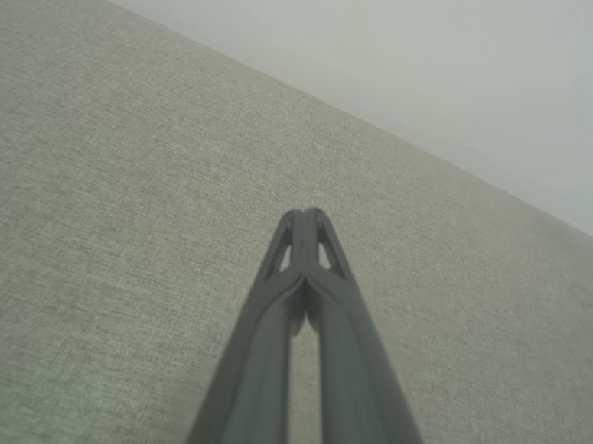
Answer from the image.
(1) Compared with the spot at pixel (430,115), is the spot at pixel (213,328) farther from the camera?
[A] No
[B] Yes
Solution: [A] No
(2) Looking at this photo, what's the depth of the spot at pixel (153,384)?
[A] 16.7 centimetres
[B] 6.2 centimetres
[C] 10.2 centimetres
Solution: [A] 16.7 centimetres
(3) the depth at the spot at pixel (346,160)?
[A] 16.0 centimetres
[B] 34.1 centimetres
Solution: [B] 34.1 centimetres
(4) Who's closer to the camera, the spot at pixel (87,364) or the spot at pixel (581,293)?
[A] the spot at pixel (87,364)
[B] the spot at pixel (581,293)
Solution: [A] the spot at pixel (87,364)
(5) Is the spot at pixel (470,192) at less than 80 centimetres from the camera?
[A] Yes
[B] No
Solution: [A] Yes
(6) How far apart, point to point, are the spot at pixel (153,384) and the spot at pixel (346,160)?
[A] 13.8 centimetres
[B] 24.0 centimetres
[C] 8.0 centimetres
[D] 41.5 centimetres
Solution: [B] 24.0 centimetres
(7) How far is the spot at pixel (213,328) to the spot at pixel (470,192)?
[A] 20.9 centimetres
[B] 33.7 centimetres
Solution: [B] 33.7 centimetres
